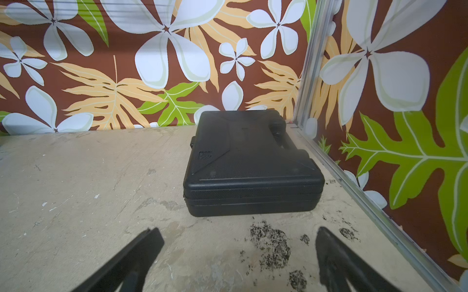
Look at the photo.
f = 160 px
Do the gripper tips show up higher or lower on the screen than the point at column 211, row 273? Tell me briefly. In the camera image, the gripper tips appear higher than the point at column 211, row 273.
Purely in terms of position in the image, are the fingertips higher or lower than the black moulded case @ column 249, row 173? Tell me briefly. The fingertips are lower in the image.
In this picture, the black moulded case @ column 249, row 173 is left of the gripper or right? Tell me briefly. The black moulded case @ column 249, row 173? right.
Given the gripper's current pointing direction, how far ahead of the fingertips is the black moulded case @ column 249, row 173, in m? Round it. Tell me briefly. About 0.12 meters.
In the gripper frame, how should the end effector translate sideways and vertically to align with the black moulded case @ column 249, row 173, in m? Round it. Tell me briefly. Shift 0.02 meters to the right and 0.04 meters down.
